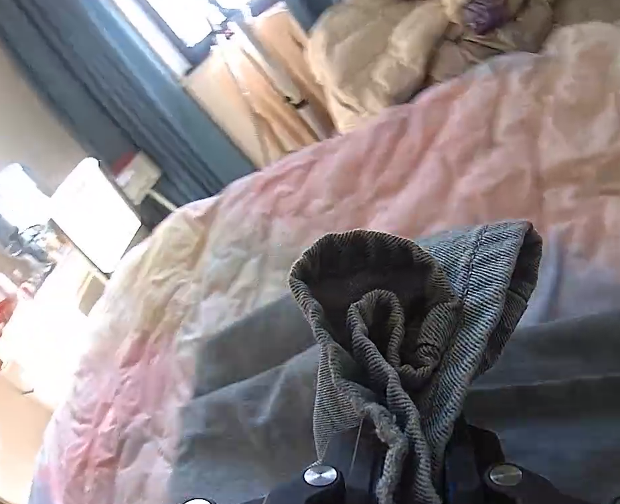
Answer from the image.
Please verify whether the lens is less than 560 mm from the spot at (588, 213). (Y/N)
=> Y
What's the camera's distance to the spot at (515, 492) in mm?
=> 61 mm
What is the distance between the camera and the spot at (214, 76) in mm?
=> 1512 mm
depth from camera for the spot at (615, 222)
[mm]
=> 232 mm
What's the distance to the spot at (122, 453) from the camera position in mm?
=> 426 mm
Estimate depth: the spot at (570, 474). [mm]
=> 145 mm
Can you tell how far the spot at (171, 262) is from the camera in mm?
=> 630 mm
